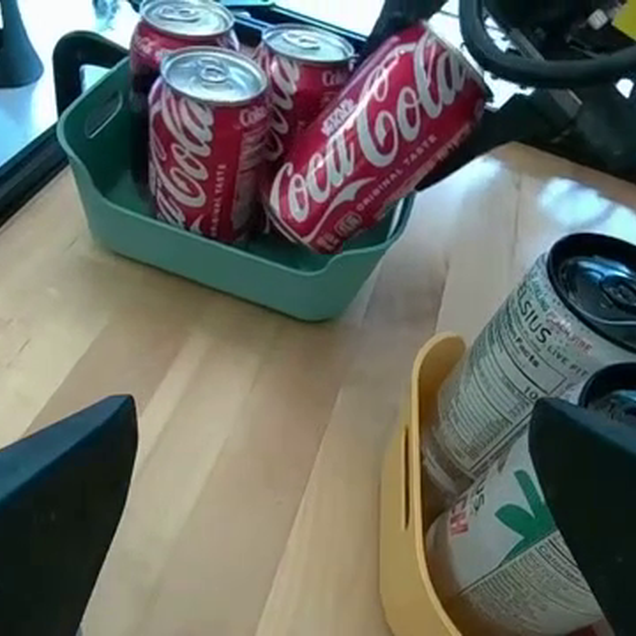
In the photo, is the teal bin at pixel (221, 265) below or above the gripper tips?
Above
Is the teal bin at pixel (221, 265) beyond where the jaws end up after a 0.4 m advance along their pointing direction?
Nope
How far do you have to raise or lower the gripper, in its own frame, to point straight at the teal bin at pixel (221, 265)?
0.028 m down
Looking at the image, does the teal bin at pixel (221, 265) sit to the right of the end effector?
Nope
